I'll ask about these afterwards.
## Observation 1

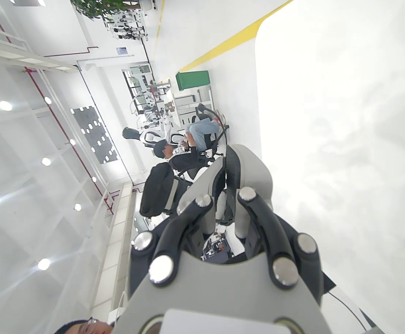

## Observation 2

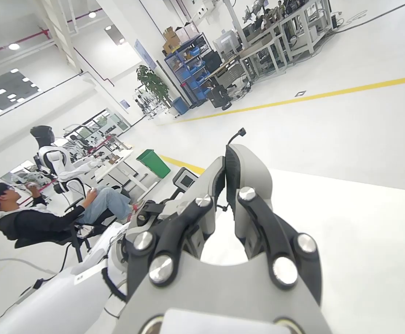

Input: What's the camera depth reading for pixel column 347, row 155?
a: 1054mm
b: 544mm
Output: a
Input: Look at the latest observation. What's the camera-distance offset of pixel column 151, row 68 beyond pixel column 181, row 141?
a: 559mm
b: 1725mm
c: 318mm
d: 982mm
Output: b
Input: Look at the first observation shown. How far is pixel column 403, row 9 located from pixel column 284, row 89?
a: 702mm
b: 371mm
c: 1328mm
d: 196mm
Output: d
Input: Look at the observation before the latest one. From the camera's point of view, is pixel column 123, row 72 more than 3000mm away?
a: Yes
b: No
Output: a
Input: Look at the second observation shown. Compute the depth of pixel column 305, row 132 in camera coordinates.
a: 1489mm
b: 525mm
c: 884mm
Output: a
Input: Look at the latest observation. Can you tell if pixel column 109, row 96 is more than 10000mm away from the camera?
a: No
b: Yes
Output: a
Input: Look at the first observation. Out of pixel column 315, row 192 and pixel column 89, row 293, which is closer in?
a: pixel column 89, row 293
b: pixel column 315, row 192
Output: b
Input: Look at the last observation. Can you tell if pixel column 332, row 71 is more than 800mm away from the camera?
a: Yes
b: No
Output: a
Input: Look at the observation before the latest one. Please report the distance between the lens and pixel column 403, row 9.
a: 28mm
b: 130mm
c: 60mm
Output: b
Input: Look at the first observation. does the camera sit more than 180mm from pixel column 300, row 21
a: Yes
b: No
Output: a
